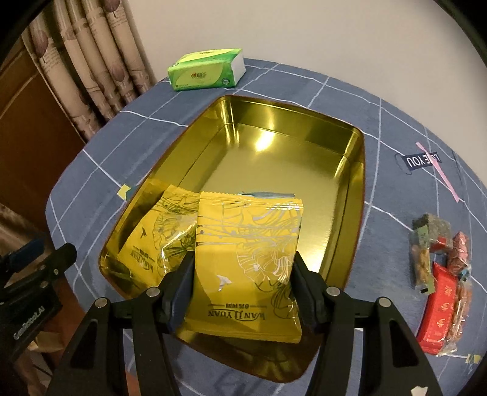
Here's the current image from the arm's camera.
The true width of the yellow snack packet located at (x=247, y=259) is 56 mm.
